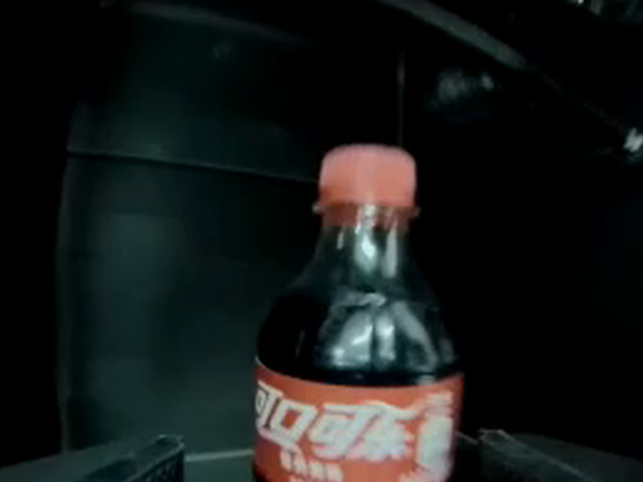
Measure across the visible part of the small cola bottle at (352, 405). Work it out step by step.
Real size ~ 5.1 cm
Endpoints: (255, 403), (459, 408)
Size in pixels = sqrt((459 - 255)**2 + (408 - 403)**2) = 204 px
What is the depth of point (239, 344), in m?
0.24
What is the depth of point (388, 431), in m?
0.08
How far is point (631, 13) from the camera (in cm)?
14.6
